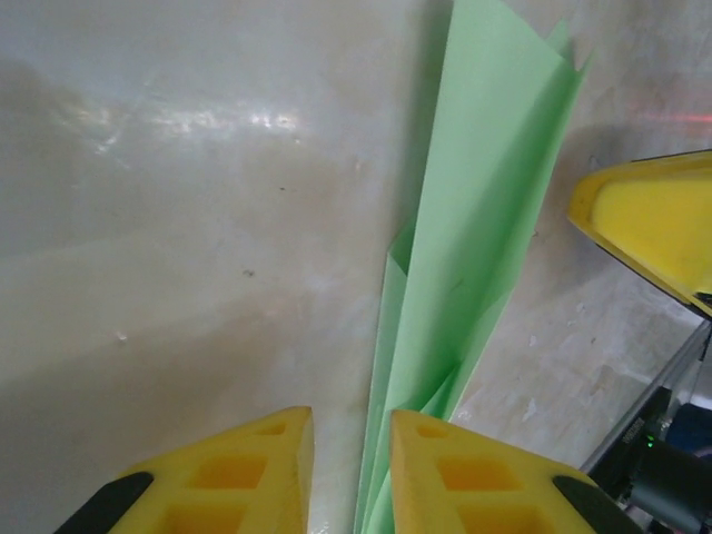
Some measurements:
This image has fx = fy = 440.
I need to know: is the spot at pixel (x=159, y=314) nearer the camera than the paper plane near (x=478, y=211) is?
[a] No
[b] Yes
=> b
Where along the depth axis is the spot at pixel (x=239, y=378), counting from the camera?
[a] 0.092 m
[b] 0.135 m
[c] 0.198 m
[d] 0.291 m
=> a
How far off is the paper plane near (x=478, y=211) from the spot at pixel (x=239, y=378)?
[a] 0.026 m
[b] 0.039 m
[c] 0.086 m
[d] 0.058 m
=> c
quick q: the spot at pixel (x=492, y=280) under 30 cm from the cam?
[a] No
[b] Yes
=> b
